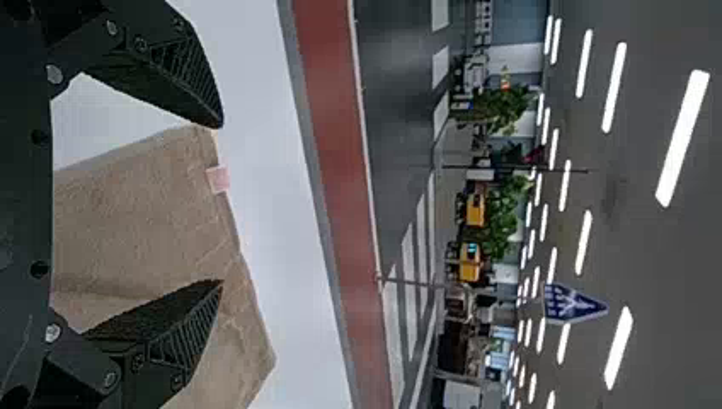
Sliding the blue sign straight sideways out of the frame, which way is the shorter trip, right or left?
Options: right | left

right

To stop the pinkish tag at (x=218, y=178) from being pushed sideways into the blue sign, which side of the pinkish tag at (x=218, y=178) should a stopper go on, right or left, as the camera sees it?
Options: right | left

right

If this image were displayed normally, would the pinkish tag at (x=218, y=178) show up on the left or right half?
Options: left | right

left

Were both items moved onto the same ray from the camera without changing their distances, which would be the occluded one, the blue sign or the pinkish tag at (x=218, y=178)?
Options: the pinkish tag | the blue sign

the blue sign

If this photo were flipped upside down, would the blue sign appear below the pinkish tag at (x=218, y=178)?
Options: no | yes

no

